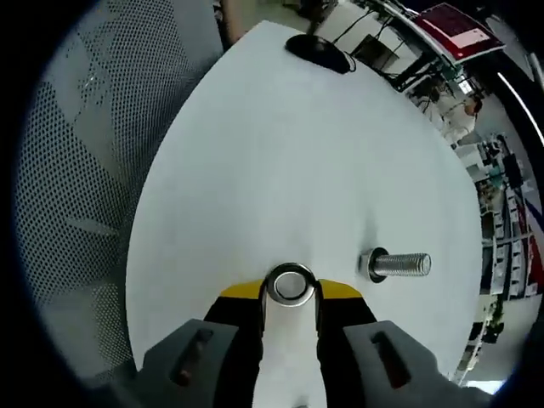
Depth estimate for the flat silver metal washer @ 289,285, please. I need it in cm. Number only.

12.5

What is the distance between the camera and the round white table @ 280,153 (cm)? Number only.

15.6

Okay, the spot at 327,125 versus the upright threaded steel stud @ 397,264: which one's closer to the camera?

upright threaded steel stud @ 397,264

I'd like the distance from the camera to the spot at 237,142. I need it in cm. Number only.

14.5

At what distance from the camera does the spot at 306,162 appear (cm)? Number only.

16.3

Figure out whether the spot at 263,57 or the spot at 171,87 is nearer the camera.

spot at 171,87

